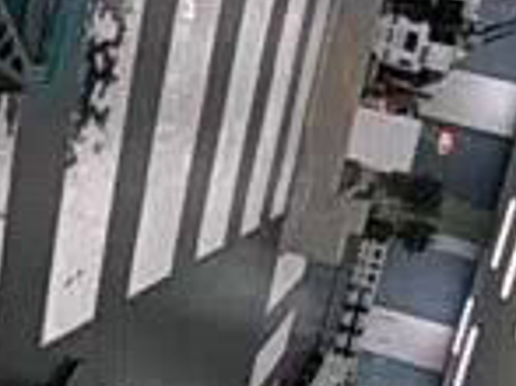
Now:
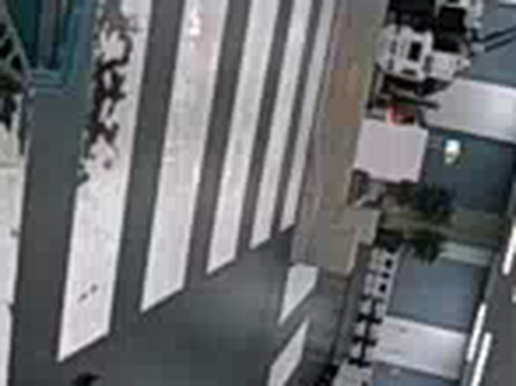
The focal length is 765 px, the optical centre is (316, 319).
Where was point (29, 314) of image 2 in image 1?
[13, 299]
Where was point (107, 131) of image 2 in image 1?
[97, 114]
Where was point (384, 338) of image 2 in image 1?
[370, 328]
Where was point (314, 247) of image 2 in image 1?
[303, 236]
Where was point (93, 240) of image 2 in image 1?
[79, 225]
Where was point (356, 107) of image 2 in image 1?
[350, 96]
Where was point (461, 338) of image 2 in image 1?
[448, 331]
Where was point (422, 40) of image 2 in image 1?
[419, 30]
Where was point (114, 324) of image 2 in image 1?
[99, 310]
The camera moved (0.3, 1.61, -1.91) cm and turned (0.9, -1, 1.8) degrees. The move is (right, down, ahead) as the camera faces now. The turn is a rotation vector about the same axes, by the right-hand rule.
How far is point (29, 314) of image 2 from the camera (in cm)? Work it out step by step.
In image 1: (13, 299)
Lens distortion: small
Corrected for the turn = (13, 299) rotated by (-0.9, 1, -1.8) degrees = (28, 320)
Shift in y = 320 - 314 = 6 px, too small to triangulate
Estimated depth ≈ 236.7 cm
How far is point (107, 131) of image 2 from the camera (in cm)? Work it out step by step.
In image 1: (97, 114)
Lens distortion: small
Corrected for the turn = (97, 114) rotated by (-0.9, 1, -1.8) degrees = (106, 134)
Shift in y = 134 - 131 = 3 px, too small to triangulate
Estimated depth ≈ 258.9 cm
